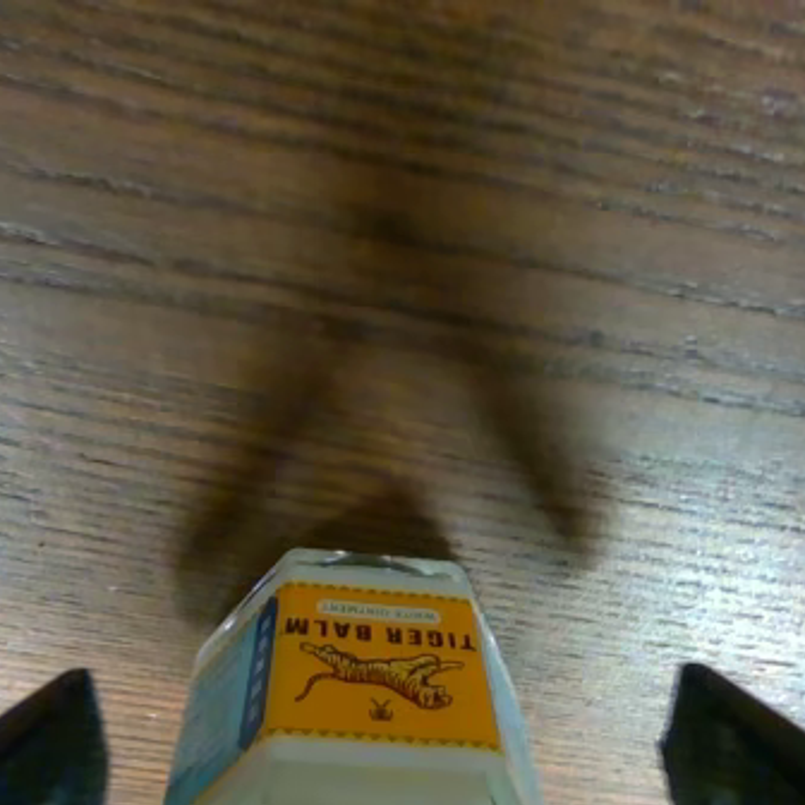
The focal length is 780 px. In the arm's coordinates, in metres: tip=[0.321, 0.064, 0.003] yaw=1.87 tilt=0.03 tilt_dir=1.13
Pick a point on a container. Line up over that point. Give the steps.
Container: at (350, 758)
Where the gripper would land: (384, 616)
Offset right in the image ≈ -0.003 m
Offset up in the image ≈ 0.014 m, after correcting for the viewing angle (in raw pixels, the point is below the landing spot)
Image right, in the arm's axes = (cos(yaw), sin(yaw)) = (cos(1.87), sin(1.87)) = (-0.295, 0.956)
Image up, in the arm's axes = (-sin(yaw), cos(yaw)) = (-0.956, -0.295)
Move = offset right × image right + offset up × image up = -0.003 × (-0.295, 0.956) + 0.014 × (-0.956, -0.295) = (-0.012, -0.007) m
Goal = tip + move = (0.321, 0.064) + (-0.012, -0.007) = (0.309, 0.057) m
Length of the move = √((-0.012)² + (-0.007)²) = 0.014 m
Lined up to begin with (within 0.02 m)? 0.014 < 0.02, so yes
